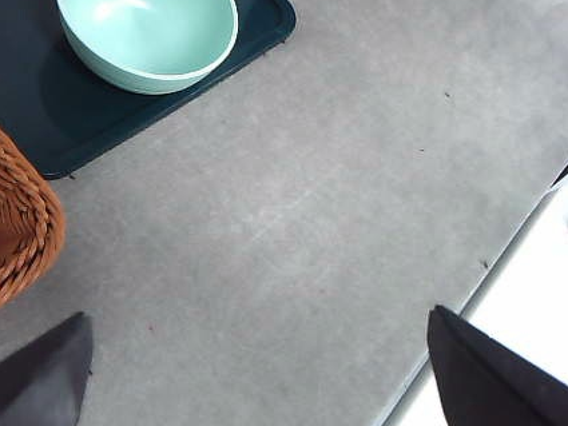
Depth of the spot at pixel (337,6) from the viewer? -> Close to 0.548 m.
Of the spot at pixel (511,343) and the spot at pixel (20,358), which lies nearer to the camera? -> the spot at pixel (20,358)
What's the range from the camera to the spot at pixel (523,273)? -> 0.519 m from the camera.
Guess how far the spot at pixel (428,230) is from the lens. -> It's 0.498 m away.
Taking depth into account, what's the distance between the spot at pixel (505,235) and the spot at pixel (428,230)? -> The distance is about 0.079 m.
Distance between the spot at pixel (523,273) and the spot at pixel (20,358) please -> ~0.484 m
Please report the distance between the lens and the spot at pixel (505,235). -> The camera is 0.529 m from the spot at pixel (505,235).
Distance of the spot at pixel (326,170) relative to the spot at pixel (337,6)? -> Just about 0.171 m.
